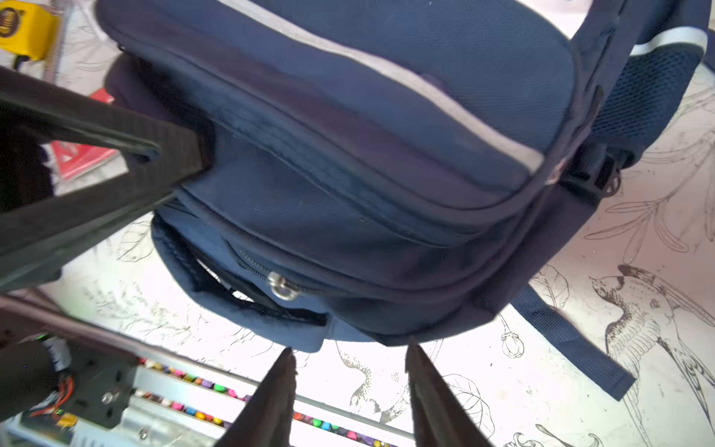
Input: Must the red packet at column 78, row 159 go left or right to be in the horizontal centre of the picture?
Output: right
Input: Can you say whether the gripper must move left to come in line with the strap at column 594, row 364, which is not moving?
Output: no
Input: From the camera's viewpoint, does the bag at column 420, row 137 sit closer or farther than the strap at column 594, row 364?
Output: closer
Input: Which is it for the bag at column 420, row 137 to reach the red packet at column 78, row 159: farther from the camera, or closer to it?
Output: farther
